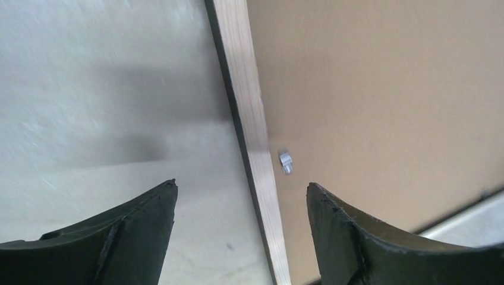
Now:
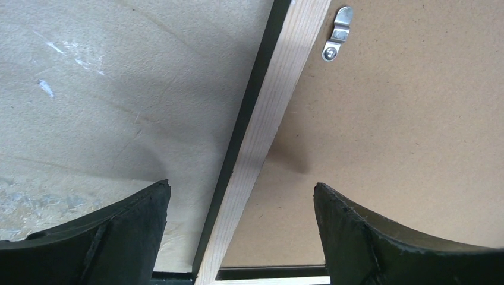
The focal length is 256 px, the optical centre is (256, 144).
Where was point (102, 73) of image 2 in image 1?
hidden
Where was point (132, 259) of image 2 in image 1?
on the gripper
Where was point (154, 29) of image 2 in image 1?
hidden
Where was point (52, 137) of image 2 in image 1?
out of view
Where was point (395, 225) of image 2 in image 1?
on the gripper
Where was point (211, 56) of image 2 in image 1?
hidden
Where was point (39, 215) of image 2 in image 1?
out of view
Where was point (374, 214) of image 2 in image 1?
on the gripper
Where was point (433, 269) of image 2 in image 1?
on the gripper
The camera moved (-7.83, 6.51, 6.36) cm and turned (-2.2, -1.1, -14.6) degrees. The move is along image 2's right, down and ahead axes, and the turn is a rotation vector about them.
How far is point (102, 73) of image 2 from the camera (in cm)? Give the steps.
In image 1: hidden, so can't triangulate
Estimated depth: about 11.1 cm
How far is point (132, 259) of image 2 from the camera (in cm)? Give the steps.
In image 1: it moves with the camera, so can't triangulate
Estimated depth: about 10.0 cm
